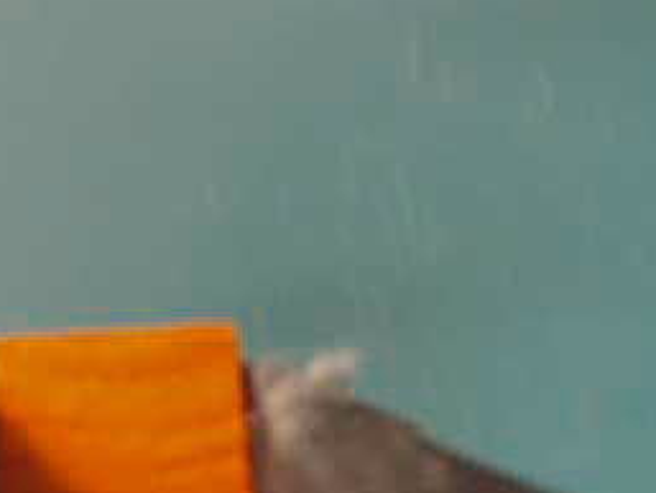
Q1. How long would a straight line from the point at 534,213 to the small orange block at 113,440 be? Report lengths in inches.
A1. ~7 inches

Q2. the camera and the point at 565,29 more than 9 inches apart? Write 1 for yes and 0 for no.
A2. 1

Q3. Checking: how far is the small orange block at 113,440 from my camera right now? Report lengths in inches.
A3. ~6 inches

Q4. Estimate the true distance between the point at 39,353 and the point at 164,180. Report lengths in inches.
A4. ~6 inches

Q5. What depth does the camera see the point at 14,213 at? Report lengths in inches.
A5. ~12 inches

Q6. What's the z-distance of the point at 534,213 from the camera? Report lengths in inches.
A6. ~12 inches

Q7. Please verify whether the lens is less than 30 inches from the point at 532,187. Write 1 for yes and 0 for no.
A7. 1

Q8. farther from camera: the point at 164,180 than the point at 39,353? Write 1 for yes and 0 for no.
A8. 1

